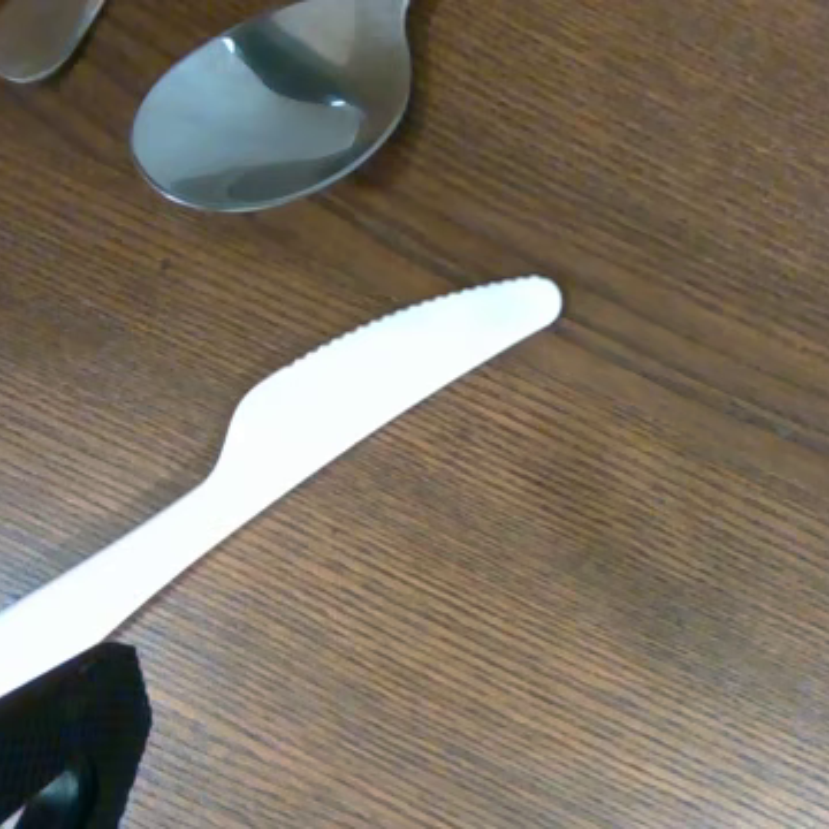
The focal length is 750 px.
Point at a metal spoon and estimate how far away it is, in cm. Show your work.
Position in the image: (268, 113)
Edge pixels: (134, 154), (409, 62)
Apparent size = √((409 − 134)² + (154 − 62)²) = 290 px
Actual size ≈ 5.9 cm
Distance = focal length × actual size / apparent size = 750 × 5.9 / 290 = 15.3 cm
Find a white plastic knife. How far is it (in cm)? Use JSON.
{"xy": [346, 390], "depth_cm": 16.0}
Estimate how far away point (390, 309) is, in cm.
16.4
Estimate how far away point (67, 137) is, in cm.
16.7
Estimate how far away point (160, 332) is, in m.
0.164
